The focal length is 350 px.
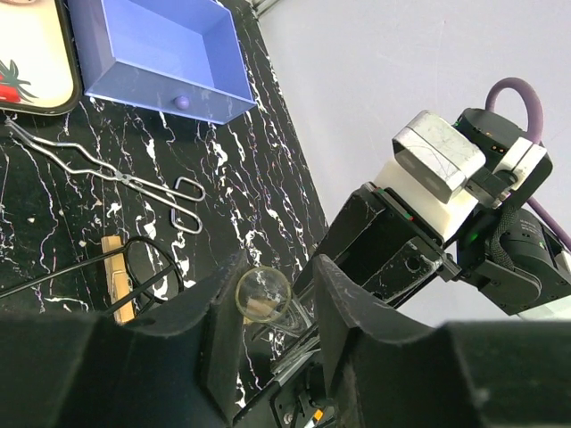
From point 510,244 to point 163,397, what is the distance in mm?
290

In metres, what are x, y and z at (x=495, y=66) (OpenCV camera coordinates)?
(0.367, -0.265, 0.604)

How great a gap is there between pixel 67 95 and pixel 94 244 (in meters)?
0.161

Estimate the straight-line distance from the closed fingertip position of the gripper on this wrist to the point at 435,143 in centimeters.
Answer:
9.9

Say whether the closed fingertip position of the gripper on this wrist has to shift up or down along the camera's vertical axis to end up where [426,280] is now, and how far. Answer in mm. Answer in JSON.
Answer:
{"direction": "down", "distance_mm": 20}

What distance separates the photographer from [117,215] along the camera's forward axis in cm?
38.7

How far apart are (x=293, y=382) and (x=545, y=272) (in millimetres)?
385

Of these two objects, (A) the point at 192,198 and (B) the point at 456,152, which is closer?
(B) the point at 456,152

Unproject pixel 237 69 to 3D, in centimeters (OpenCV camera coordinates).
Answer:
(-7.7, -23.3, 54.5)

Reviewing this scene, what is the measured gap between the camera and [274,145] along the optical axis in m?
0.681

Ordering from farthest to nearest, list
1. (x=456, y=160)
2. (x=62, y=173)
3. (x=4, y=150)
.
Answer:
(x=62, y=173)
(x=4, y=150)
(x=456, y=160)

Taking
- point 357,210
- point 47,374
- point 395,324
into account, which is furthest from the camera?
point 357,210

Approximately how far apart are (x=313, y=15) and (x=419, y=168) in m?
0.711

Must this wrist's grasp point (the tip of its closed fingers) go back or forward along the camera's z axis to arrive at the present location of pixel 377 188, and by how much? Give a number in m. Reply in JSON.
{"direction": "forward", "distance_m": 0.073}

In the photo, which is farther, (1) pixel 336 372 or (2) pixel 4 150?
(2) pixel 4 150

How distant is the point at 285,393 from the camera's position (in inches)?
19.95

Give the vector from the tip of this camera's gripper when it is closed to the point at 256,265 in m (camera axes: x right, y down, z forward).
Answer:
(-0.045, 0.056, 0.396)

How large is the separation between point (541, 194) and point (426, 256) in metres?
0.542

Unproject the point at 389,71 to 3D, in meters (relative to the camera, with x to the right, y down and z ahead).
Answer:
(0.208, -0.295, 0.699)

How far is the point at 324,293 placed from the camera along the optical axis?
107mm

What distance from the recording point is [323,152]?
80.7 cm

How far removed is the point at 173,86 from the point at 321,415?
1.738 feet

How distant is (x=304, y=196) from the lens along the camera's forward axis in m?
0.720

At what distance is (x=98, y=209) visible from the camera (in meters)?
0.372

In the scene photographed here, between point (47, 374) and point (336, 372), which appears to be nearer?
point (47, 374)

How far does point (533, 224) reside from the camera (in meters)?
0.288

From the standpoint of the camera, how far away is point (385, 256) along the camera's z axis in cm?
22.1
